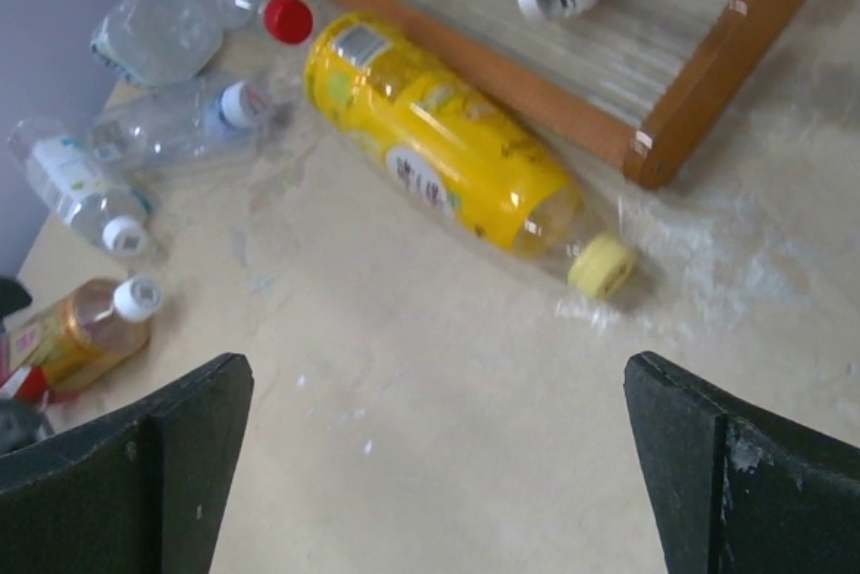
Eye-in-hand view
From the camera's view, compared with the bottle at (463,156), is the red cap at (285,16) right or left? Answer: left
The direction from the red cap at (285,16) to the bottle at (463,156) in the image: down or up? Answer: down
